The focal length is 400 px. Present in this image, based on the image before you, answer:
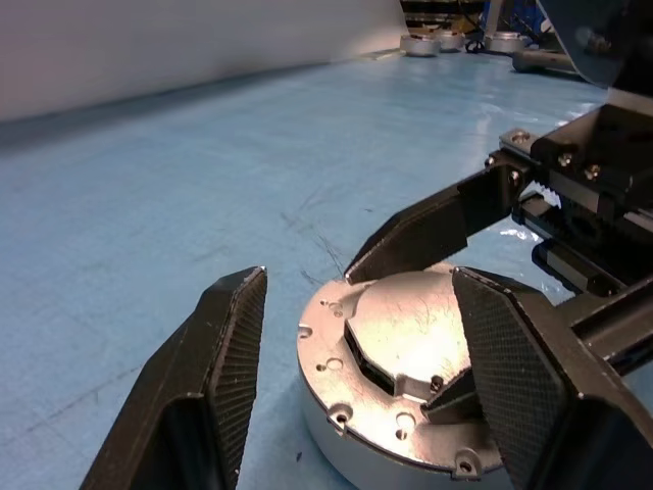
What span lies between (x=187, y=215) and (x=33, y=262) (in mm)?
101

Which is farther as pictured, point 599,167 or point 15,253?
point 15,253

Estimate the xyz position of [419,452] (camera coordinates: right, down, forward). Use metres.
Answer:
(0.025, 0.054, 0.106)

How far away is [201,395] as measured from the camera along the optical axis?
0.062 meters

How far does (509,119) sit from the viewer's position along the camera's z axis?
0.522 metres

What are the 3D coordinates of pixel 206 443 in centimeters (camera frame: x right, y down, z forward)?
(-1.9, 3.1, 6.5)

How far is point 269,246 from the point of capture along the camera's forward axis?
0.267 metres

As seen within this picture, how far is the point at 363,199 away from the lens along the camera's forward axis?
12.83 inches

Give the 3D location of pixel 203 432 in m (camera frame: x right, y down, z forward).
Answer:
(-0.019, 0.029, 0.064)

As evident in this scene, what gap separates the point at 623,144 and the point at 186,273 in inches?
8.50

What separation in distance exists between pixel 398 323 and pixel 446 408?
0.110 ft

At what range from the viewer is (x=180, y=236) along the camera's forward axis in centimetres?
27.8

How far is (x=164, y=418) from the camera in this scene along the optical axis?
0.199 ft

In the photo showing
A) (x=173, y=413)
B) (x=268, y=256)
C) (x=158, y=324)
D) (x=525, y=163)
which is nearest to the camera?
(x=173, y=413)

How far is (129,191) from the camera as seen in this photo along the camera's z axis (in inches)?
13.40

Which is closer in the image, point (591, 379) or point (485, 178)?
point (591, 379)

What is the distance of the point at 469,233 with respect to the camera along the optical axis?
0.157 m

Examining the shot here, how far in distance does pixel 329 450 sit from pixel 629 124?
0.454ft

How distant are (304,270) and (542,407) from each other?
185mm

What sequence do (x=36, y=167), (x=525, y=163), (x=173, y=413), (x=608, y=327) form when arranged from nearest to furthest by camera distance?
1. (x=173, y=413)
2. (x=608, y=327)
3. (x=525, y=163)
4. (x=36, y=167)

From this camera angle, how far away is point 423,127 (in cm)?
49.4

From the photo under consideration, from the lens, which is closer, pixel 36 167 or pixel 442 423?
pixel 442 423

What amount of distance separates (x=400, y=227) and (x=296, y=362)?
7.9 centimetres
